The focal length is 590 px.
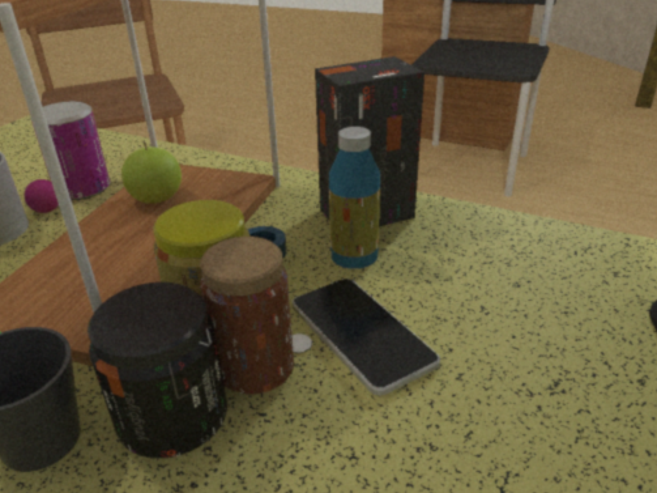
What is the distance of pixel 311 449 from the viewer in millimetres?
428

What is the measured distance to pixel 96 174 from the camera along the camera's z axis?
76.5cm

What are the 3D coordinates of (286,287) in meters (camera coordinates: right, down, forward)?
(-0.032, 0.031, 0.444)

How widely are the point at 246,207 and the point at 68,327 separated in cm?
25.8

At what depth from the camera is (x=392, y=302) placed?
1.876 feet

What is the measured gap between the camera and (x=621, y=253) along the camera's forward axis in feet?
2.083

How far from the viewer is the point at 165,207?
0.714 meters

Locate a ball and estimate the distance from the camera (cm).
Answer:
(41, 196), 71.5 cm

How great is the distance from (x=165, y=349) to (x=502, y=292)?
346 mm

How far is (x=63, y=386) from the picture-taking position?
397mm

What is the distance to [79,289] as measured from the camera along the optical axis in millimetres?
575

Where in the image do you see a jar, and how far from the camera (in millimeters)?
(248,313), 423 millimeters

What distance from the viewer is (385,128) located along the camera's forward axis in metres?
0.629

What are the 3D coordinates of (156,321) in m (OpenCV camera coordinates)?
(-0.117, 0.051, 0.393)

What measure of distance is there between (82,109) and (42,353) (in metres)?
0.405

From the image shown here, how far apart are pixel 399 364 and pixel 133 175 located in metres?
0.388
